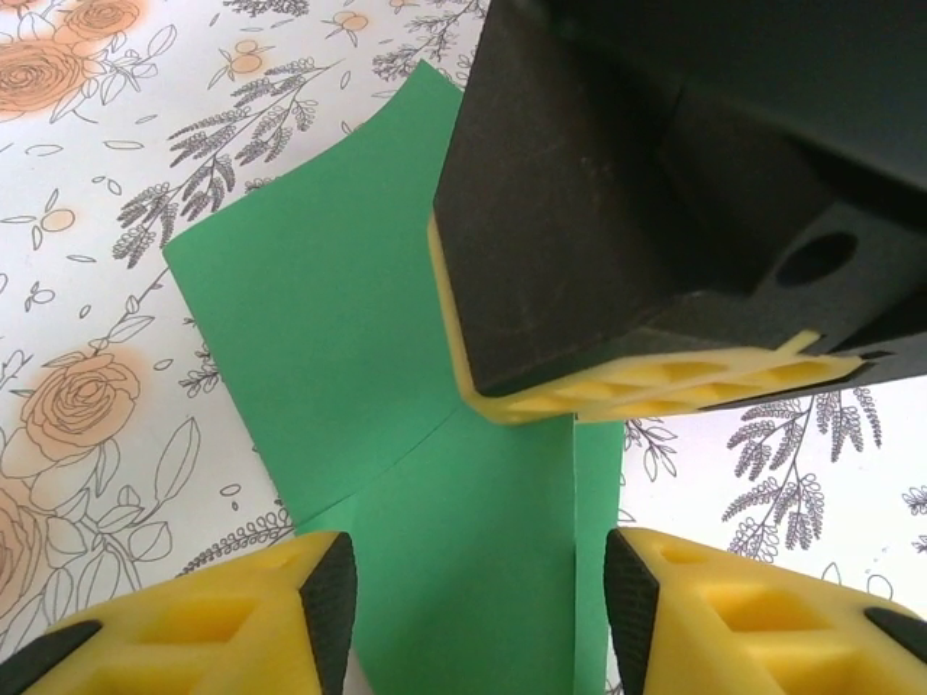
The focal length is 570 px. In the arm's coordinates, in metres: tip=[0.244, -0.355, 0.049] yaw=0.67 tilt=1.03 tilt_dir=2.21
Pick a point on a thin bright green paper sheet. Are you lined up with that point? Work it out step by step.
Thin bright green paper sheet: at (478, 520)
Where the gripper would land if lowered straight down: (473, 588)
Gap right in the picture: about 0.001 m
Gap up in the picture: about 0.014 m
Picture right, in the arm's axes = (cos(yaw), sin(yaw)) = (cos(0.67), sin(0.67)) = (0.784, 0.621)
Picture up, in the arm's axes = (-sin(yaw), cos(yaw)) = (-0.621, 0.784)
Move = gap right * picture right + gap up * picture up = 0.001 * (0.784, 0.621) + 0.014 * (-0.621, 0.784) = (-0.008, 0.012) m
New position = tip + move = (0.244, -0.355) + (-0.008, 0.012) = (0.236, -0.343) m
Distance to move = sqrt((-0.008)^2 + 0.012^2) = 0.014 m
Lined up (within 0.02 m)? 0.014 < 0.02, so yes
